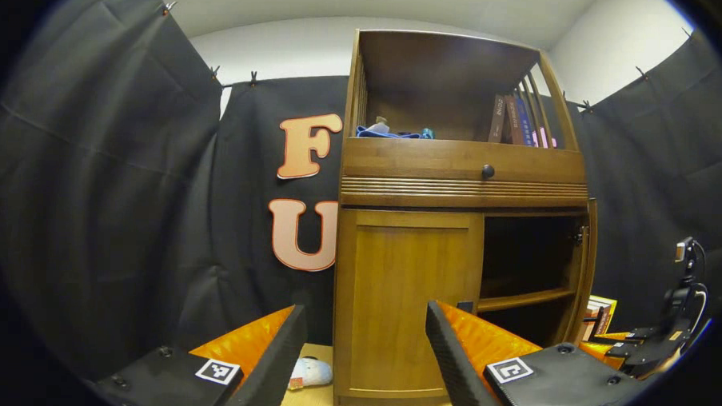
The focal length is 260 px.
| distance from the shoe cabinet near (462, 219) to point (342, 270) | 25cm. |
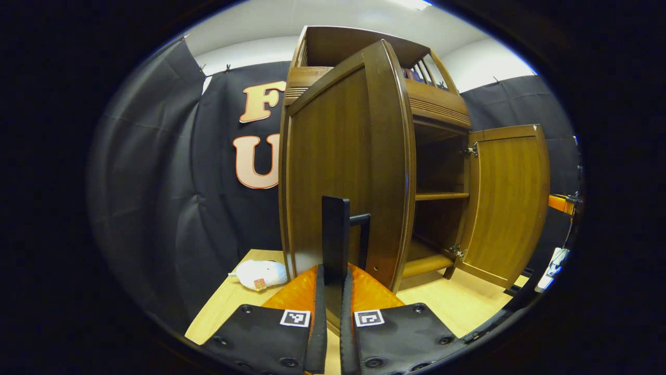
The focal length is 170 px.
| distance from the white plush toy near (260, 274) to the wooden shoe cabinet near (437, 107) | 81cm. |
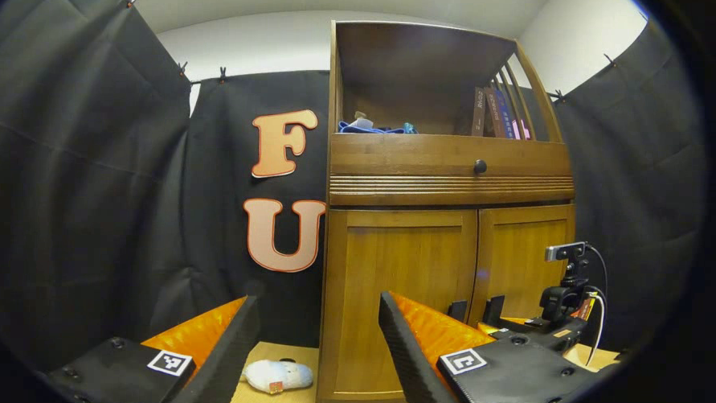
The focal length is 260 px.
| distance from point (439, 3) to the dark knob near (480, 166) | 201cm. |
